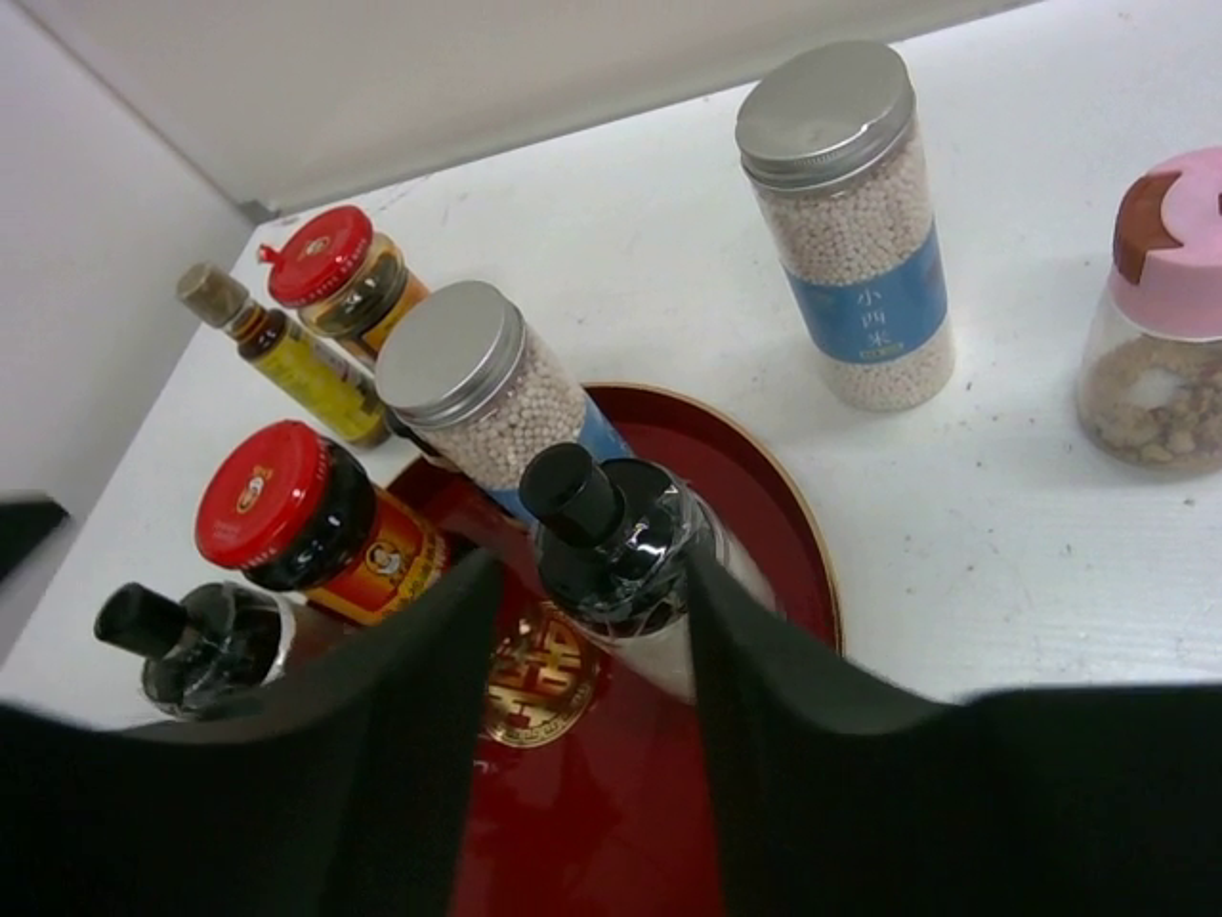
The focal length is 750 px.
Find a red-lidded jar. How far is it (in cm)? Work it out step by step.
Location: (294, 516)
Opposite edges: (289, 591), (362, 469)
Span in pixels = sqrt((362 - 289)^2 + (591 - 469)^2) = 142 px
Physical span ≈ 5.7 cm
Distance = focal length * physical span / span in pixels = 750 * 5.7 / 142 = 30.1 cm
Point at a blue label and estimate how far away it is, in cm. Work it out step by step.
Location: (875, 319)
Opposite edges: (806, 326), (943, 284)
Span in pixels = sqrt((943 - 806)^2 + (326 - 284)^2) = 143 px
Physical span ≈ 5.5 cm
Distance = focal length * physical span / span in pixels = 750 * 5.5 / 143 = 28.8 cm
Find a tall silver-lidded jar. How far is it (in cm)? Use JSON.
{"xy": [829, 134], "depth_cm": 23.6}
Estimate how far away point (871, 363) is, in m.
0.318
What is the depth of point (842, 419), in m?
0.356
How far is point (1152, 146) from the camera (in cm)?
35.4
